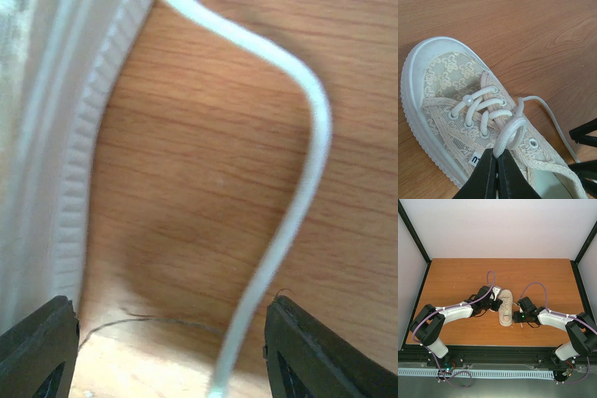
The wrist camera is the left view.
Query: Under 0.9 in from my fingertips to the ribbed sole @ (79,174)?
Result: No.
